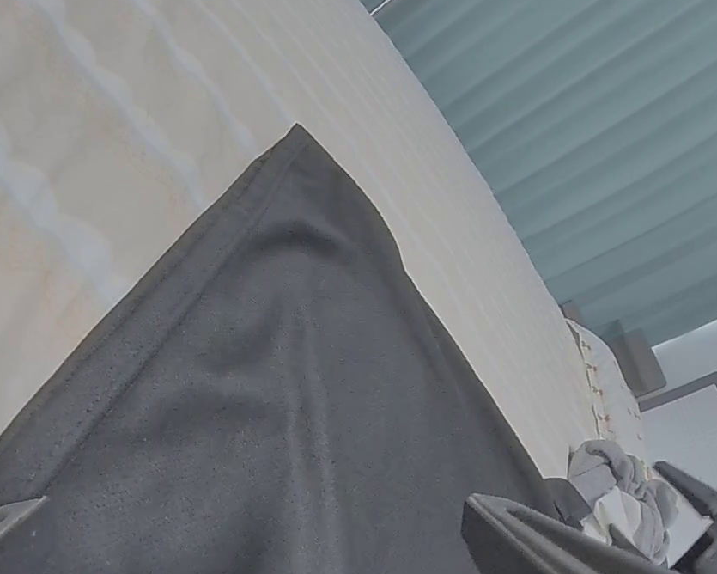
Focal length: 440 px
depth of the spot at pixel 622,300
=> Roughly 70.2 inches.
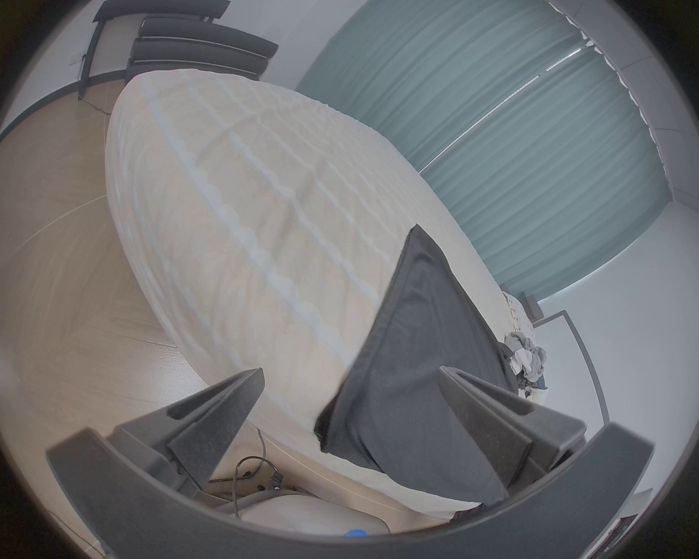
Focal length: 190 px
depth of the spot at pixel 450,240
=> Roughly 26.5 inches.
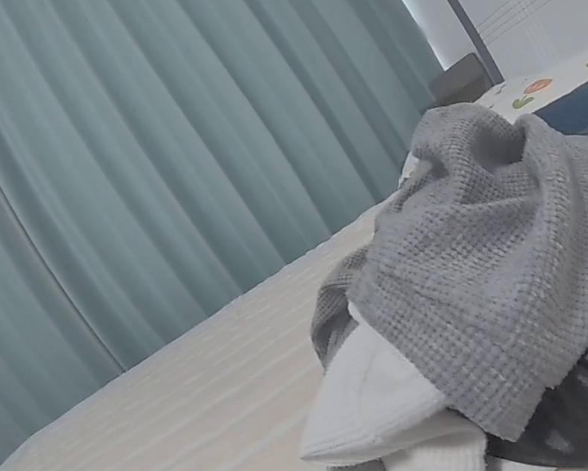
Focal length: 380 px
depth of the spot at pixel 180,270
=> Roughly 55.1 inches.
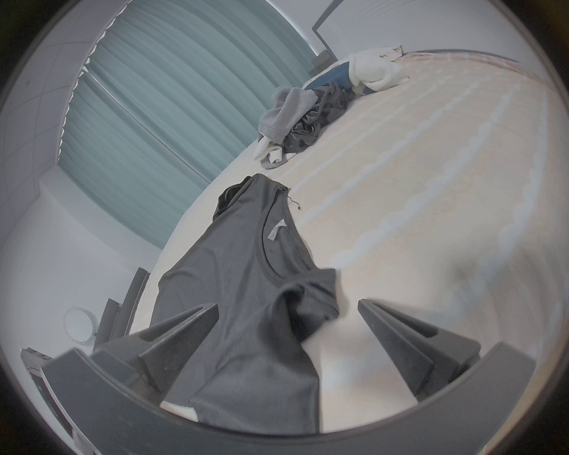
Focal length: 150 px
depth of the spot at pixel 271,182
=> Roughly 11.7 inches.
